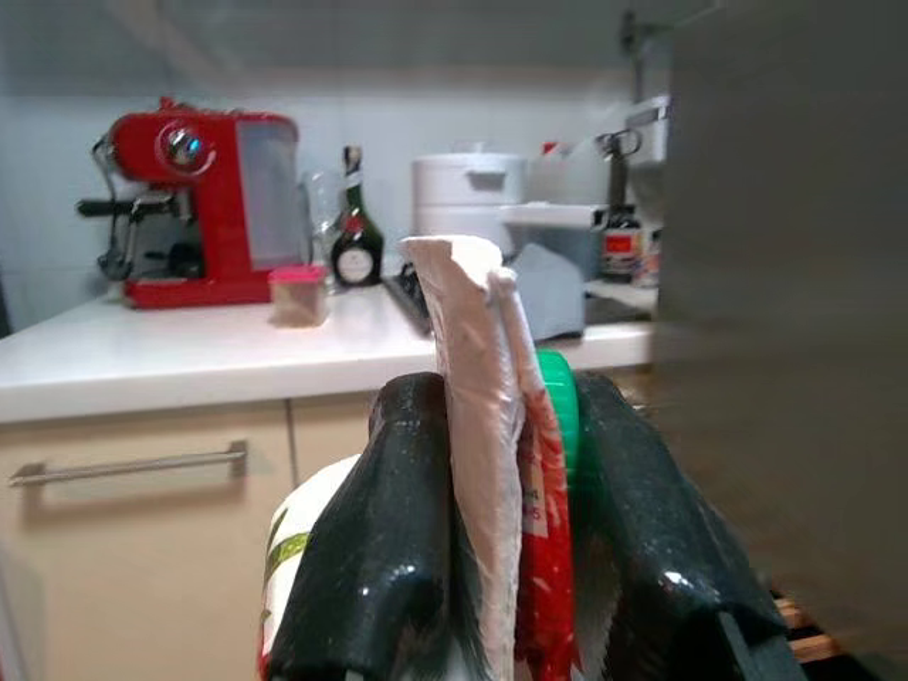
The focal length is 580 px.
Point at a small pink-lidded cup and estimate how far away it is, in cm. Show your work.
Location: (297, 297)
Edges: (270, 297), (327, 295)
Span in the image = √((327 − 270)² + (297 − 295)²) = 57 px
True span ≈ 6.8 cm
Distance = focal length × true span / span in the image = 580 × 6.8 / 57 = 69.2 cm
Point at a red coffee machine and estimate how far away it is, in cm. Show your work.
Location: (192, 207)
Edges: (75, 209), (303, 195)
Span in the image = √((303 − 75)² + (209 − 195)²) = 228 px
True span ≈ 33.3 cm
Distance = focal length × true span / span in the image = 580 × 33.3 / 228 = 84.7 cm
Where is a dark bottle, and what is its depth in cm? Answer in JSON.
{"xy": [355, 227], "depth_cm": 98.3}
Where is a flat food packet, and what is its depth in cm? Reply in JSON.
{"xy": [488, 467], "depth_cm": 6.3}
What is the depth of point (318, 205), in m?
0.993
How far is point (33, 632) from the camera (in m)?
0.550
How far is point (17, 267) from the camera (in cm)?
98.2
